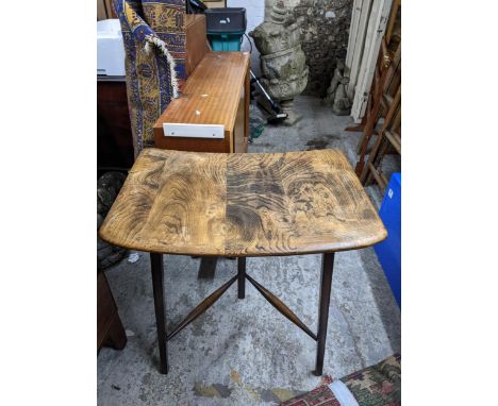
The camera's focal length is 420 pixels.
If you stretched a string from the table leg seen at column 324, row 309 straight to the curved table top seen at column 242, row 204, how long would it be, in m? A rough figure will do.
Roughly 0.54 m
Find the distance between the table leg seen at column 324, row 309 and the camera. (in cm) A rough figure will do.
Roughly 146 cm
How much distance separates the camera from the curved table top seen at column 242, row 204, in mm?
Roughly 1186 mm
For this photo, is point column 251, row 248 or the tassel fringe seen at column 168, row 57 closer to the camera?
Point column 251, row 248
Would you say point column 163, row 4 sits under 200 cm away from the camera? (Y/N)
Y
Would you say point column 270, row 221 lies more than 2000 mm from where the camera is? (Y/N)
N
